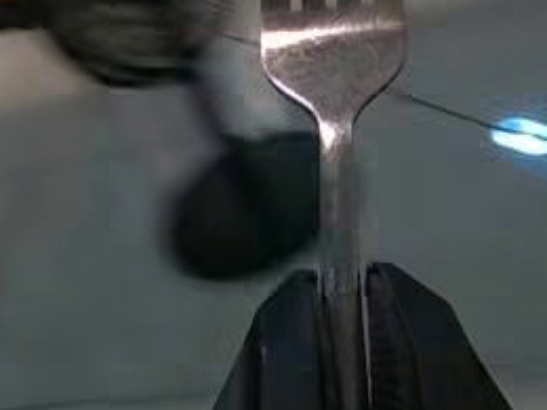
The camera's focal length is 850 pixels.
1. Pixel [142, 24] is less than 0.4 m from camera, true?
no
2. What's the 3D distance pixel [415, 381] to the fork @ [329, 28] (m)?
about 0.059 m
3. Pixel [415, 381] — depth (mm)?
about 82 mm
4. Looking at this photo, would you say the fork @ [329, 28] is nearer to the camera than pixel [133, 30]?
yes
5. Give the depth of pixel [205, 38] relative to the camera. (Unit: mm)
about 1045 mm
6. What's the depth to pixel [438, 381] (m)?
about 0.083 m
